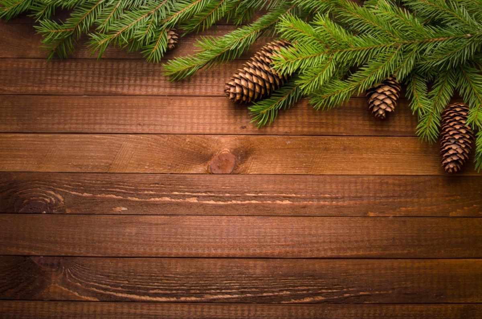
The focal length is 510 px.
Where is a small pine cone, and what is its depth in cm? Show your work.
Pixel: (455, 137)
Opposite edges: (453, 172), (456, 103)
Size in the image = sqrt((456 - 453)^2 + (172 - 103)^2) = 69 px
Real size ≈ 9.0 cm
Depth = focal length * real size / size in the image = 510 * 9.0 / 69 = 66.5 cm
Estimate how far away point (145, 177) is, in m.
0.688
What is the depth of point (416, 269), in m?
0.672
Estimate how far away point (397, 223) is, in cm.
67.9
